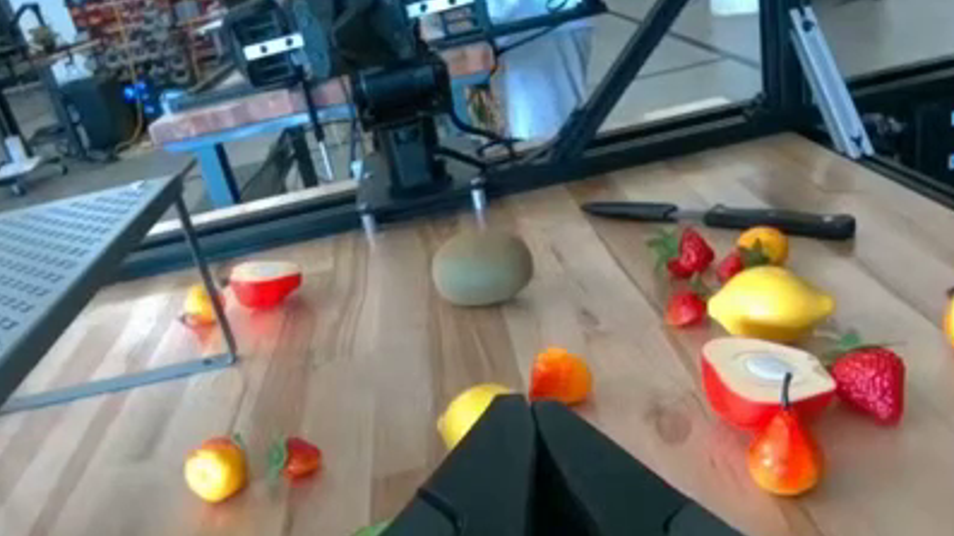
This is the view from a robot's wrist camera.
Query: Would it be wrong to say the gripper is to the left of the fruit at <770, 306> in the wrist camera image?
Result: no
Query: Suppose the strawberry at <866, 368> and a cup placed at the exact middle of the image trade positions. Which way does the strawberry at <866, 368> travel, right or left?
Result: left
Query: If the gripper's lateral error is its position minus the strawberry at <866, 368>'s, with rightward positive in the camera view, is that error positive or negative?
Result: negative
